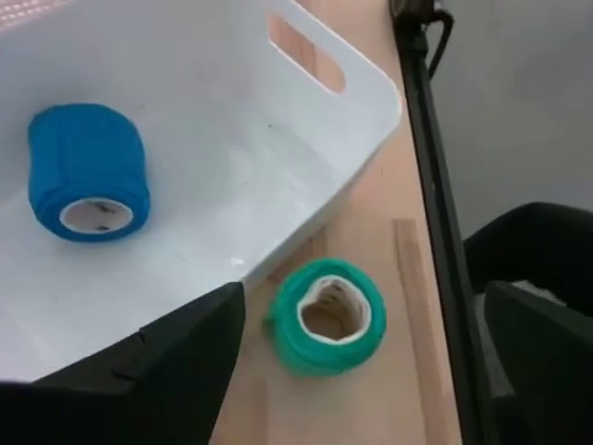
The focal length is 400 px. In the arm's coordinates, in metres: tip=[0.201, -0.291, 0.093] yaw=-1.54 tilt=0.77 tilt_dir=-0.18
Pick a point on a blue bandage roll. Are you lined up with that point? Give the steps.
Blue bandage roll: pixel (88, 173)
Where the gripper would land if it went straight down: (322, 333)
Gap right in the image ≈ -0.107 m
Gap up in the image ≈ 0.066 m
Image right, in the arm's axes = (cos(yaw), sin(yaw)) = (cos(-1.54), sin(-1.54)) = (0.031, -1.000)
Image up, in the arm's axes = (-sin(yaw), cos(yaw)) = (1.000, 0.031)
Move = gap right * image right + gap up * image up = -0.107 * (0.031, -1.000) + 0.066 * (1.000, 0.031) = (0.063, 0.109) m
Goal = tip + move = (0.201, -0.291) + (0.063, 0.109) = (0.264, -0.182) m
Length of the move = sqrt(0.063^2 + 0.109^2) = 0.126 m
Lined up (within 0.02 m)? 0.126 >= 0.02, so no
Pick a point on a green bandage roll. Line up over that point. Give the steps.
Green bandage roll: pixel (328, 314)
Where the gripper would land if it went straight down: (322, 333)
Gap right in the image ≈ 0.009 m
Gap up in the image ≈ 0.016 m
Image right, in the arm's axes = (cos(yaw), sin(yaw)) = (cos(-1.54), sin(-1.54)) = (0.031, -1.000)
Image up, in the arm's axes = (-sin(yaw), cos(yaw)) = (1.000, 0.031)
Move = gap right * image right + gap up * image up = 0.009 * (0.031, -1.000) + 0.016 * (1.000, 0.031) = (0.016, -0.009) m
Goal = tip + move = (0.201, -0.291) + (0.016, -0.009) = (0.217, -0.300) m
Length of the move = sqrt(0.016^2 + (-0.009)^2) = 0.018 m
Already lined up (within 0.02 m)? 0.018 < 0.02, so yes
